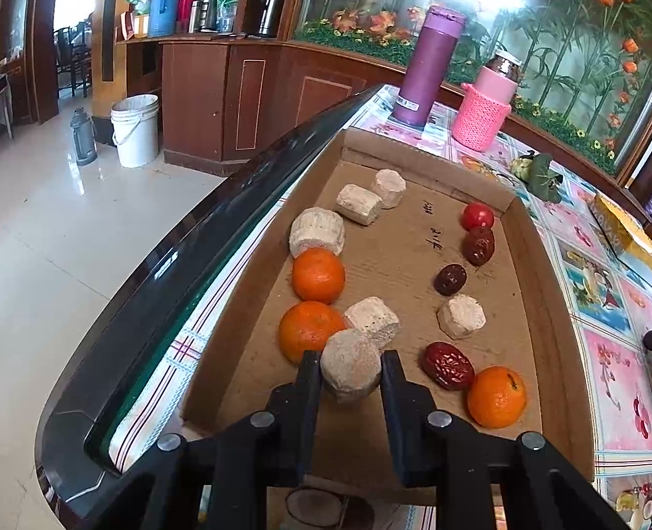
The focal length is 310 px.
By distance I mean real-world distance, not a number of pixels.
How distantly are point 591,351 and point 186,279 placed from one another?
1.107ft

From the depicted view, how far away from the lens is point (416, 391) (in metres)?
0.086

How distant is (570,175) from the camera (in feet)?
1.721

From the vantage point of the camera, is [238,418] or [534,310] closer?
[238,418]

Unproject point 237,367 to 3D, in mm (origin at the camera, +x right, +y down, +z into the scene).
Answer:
(-46, 52, 148)

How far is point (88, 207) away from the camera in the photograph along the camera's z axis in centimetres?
125.0

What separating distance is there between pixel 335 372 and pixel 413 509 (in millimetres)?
87

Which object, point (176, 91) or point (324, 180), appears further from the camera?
point (176, 91)

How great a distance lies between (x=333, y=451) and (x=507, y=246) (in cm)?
25.8

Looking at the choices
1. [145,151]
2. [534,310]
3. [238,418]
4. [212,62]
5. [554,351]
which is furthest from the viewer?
[145,151]

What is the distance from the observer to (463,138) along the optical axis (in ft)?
1.512

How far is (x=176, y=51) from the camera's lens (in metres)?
1.103

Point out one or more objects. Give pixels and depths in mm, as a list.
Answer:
- pale round fruit (351, 371): 104 mm
- cardboard tray (550, 292): 198 mm

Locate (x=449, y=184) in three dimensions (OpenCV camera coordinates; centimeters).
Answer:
(13.0, -8.7, 30.6)

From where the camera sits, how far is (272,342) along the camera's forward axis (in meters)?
0.162

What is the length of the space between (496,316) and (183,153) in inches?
67.91

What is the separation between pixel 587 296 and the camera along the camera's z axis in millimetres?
257

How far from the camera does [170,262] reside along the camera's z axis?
0.617ft
